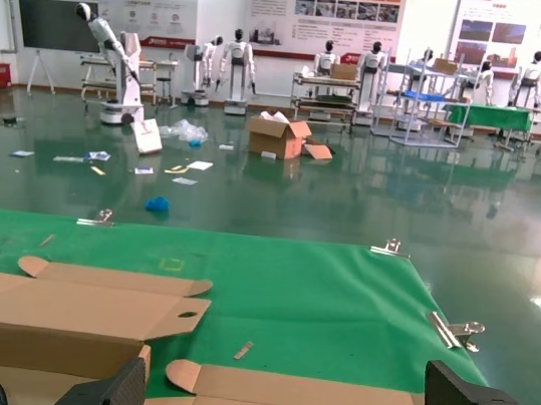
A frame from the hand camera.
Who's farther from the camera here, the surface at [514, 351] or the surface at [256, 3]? The surface at [256, 3]
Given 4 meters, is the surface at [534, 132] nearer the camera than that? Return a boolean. False
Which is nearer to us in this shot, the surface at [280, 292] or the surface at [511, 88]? The surface at [280, 292]
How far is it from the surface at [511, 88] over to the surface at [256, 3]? 4.18 meters
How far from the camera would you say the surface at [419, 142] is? 5.73 meters
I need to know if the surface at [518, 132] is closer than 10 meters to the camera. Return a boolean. True
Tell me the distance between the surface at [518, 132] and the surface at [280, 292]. 7.01 meters
